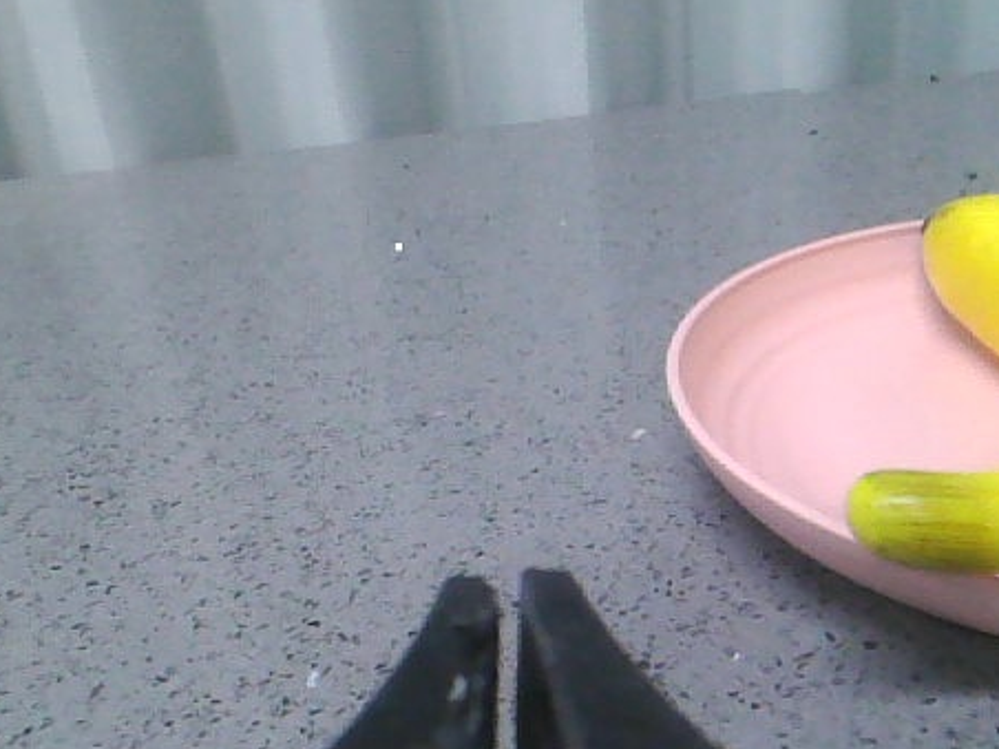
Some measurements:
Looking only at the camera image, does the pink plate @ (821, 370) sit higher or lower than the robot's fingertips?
Higher.
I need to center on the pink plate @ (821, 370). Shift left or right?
Right.
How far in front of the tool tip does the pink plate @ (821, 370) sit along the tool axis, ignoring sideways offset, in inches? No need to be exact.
8 in.
